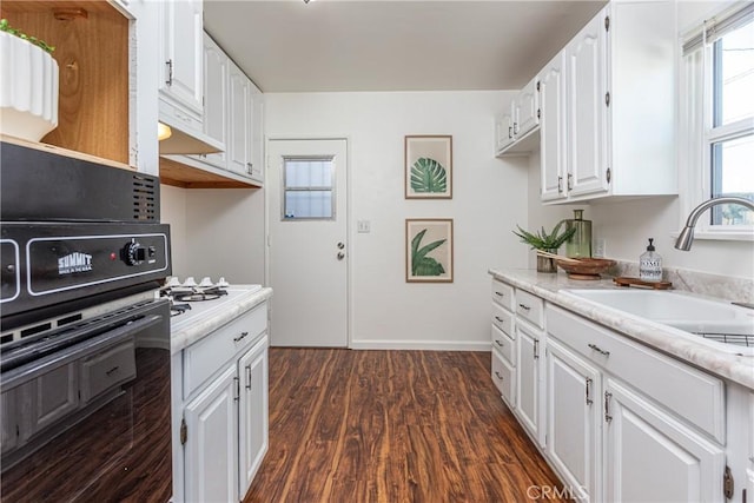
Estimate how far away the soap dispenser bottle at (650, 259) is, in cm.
180.2
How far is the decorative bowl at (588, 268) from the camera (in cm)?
210.9
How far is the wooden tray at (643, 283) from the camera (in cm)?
175.6
